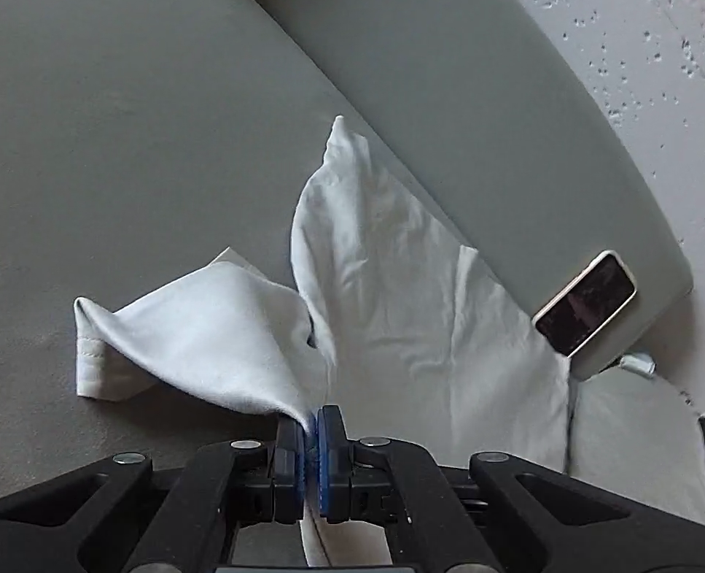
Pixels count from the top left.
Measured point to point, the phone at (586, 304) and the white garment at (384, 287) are 38.2 cm apart.
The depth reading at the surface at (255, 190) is 37.3 cm.
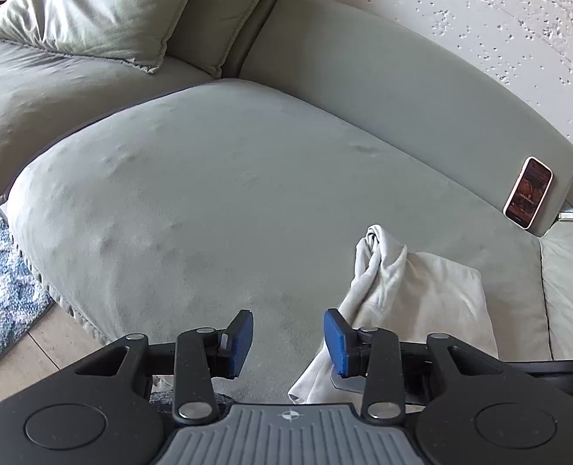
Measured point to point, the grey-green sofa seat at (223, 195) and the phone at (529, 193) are 64.7 cm apart.
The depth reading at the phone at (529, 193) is 56.1 cm.
